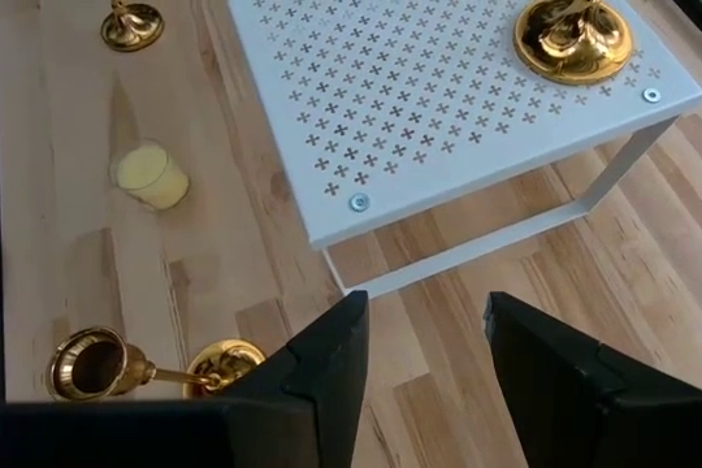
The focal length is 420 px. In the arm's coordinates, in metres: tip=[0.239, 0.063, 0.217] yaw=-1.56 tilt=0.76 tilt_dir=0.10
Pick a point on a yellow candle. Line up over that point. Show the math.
Yellow candle: pixel (151, 177)
Where the gripper would land: (431, 378)
Gap right in the image ≈ -0.230 m
Gap up in the image ≈ 0.155 m
Image right, in the arm's axes = (cos(yaw), sin(yaw)) = (cos(-1.56), sin(-1.56)) = (0.011, -1.000)
Image up, in the arm's axes = (-sin(yaw), cos(yaw)) = (1.000, 0.011)
Move = gap right × image right + gap up × image up = -0.230 × (0.011, -1.000) + 0.155 × (1.000, 0.011) = (0.152, 0.232) m
Target = tip + move = (0.239, 0.063) + (0.152, 0.232) = (0.391, 0.295) m
Length of the move = √(0.152² + 0.232²) = 0.277 m
Already lined up (within 0.02 m)? 0.277 ≥ 0.02, so no
